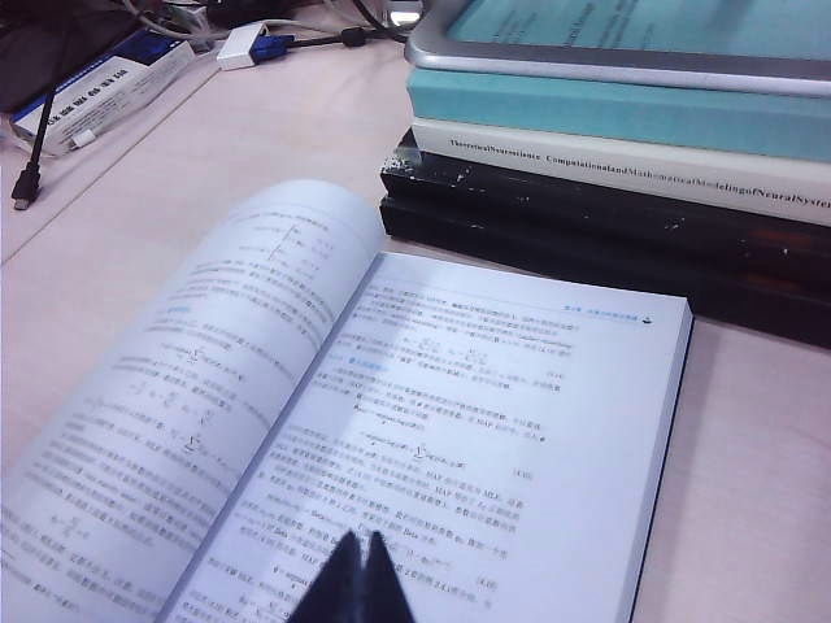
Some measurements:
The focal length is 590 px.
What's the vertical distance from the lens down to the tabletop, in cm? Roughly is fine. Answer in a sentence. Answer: The camera is at 28cm.
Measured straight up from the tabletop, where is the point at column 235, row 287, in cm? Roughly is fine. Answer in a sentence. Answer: Its height is 7cm.
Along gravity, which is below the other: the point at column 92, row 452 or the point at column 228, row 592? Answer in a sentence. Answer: The point at column 228, row 592 is lower.
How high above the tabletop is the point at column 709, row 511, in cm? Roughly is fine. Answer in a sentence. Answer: It's 0cm up.
